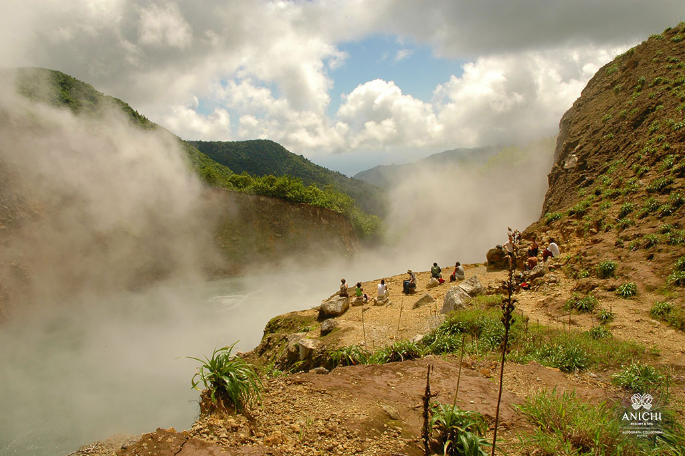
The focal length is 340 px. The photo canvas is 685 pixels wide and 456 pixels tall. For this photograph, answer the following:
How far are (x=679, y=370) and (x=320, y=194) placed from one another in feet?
150

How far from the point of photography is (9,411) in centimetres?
1178

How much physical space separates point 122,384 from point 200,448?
1264 centimetres

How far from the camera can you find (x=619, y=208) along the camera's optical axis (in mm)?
12477

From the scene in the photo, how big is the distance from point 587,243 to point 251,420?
42.6 ft

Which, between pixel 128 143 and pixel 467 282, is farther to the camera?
pixel 128 143

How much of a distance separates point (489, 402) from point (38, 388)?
1658cm

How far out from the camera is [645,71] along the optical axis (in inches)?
712

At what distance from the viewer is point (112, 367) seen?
14.7 metres

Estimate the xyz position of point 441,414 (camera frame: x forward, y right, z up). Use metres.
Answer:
(3.72, 1.08, -2.02)

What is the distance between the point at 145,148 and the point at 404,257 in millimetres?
31779

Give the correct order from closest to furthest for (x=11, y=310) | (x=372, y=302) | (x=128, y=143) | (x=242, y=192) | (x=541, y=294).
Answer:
(x=541, y=294)
(x=372, y=302)
(x=11, y=310)
(x=128, y=143)
(x=242, y=192)

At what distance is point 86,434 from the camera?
10.4 meters

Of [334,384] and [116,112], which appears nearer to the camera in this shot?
[334,384]

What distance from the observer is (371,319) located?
11.1 m

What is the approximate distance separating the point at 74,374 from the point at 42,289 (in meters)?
10.7

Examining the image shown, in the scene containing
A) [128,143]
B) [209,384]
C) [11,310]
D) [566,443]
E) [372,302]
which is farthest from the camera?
[128,143]

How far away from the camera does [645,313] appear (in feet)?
24.9

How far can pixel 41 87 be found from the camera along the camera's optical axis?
3198 centimetres

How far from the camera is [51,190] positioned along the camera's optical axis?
2336 cm

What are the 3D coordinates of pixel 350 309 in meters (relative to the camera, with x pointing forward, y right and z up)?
(13.59, 0.33, -3.25)

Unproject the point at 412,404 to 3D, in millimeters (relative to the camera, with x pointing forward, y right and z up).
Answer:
(4594, 937, -2363)

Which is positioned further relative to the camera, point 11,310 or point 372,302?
point 11,310
